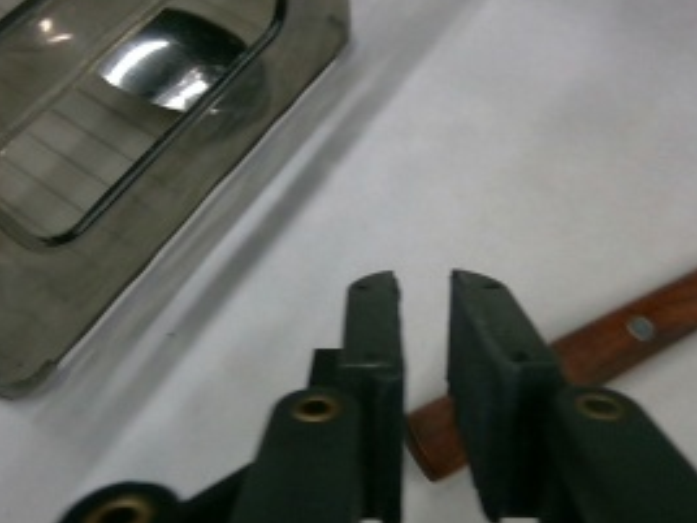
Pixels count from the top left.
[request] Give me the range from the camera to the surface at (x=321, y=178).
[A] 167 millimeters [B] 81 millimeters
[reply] A
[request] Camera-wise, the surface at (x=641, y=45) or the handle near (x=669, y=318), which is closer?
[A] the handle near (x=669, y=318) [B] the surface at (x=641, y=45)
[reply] A
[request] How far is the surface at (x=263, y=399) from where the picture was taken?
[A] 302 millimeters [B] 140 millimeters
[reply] B
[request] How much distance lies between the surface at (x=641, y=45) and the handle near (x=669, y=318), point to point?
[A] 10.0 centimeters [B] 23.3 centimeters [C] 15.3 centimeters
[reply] A
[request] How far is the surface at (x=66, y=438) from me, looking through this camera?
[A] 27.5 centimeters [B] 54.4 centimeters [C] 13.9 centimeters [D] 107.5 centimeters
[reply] C
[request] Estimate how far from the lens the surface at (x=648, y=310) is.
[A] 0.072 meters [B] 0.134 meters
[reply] B
